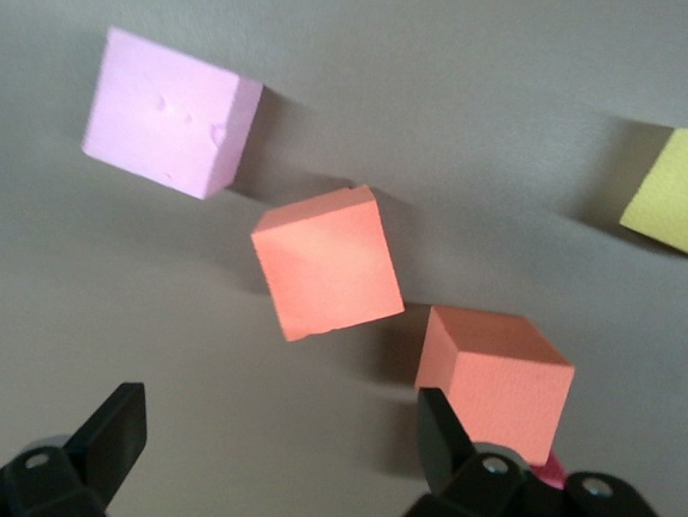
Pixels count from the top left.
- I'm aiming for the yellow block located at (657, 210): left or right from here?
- right
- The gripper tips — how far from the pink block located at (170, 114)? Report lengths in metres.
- around 0.138 m
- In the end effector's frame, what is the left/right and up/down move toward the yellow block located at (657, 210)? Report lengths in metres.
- right 0.196 m, then up 0.069 m
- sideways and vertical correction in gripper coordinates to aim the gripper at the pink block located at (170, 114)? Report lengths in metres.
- left 0.054 m, then up 0.113 m
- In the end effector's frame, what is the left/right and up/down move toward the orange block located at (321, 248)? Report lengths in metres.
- right 0.016 m, then up 0.051 m
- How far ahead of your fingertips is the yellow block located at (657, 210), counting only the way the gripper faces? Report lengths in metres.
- around 0.088 m
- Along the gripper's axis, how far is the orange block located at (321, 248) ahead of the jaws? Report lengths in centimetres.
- around 6.5 cm
